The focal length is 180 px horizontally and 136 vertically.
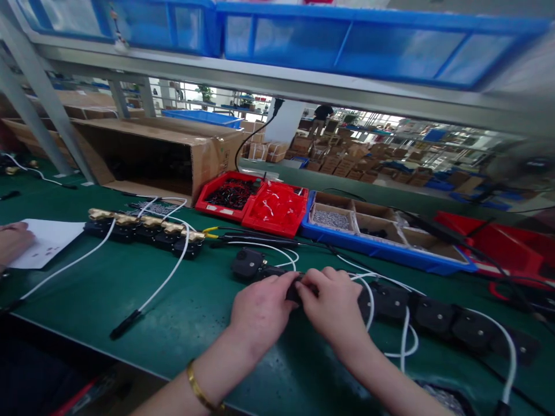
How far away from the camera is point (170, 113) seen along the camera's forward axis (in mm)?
713

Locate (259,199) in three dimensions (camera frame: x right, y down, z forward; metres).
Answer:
(-0.055, -0.035, 0.532)

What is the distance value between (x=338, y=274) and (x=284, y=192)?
35.1cm

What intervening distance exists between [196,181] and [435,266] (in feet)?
2.335

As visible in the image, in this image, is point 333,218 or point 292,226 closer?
point 292,226

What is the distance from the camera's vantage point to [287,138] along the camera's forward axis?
3.575 metres

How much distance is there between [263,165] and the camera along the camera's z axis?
1.083m

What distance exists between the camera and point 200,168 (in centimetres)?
49.5

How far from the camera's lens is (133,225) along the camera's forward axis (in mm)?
385

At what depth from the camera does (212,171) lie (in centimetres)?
57.6

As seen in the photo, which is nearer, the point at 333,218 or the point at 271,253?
the point at 271,253

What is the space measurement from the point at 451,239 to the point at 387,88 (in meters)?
0.557

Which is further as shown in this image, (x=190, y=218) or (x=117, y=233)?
(x=190, y=218)

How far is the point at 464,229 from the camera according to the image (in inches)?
24.70

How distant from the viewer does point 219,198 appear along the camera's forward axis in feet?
1.833

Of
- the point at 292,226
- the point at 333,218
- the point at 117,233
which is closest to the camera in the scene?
the point at 117,233

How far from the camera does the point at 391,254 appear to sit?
0.535m

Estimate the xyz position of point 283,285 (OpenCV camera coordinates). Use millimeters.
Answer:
(7, 156, 281)

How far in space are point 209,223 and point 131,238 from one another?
199mm

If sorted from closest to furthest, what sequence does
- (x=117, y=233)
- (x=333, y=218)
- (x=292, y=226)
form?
(x=117, y=233)
(x=292, y=226)
(x=333, y=218)

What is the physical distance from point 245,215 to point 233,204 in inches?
3.02

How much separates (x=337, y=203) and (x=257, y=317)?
0.605 meters

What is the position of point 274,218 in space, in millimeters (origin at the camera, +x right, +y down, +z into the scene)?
(-11, 40, 517)
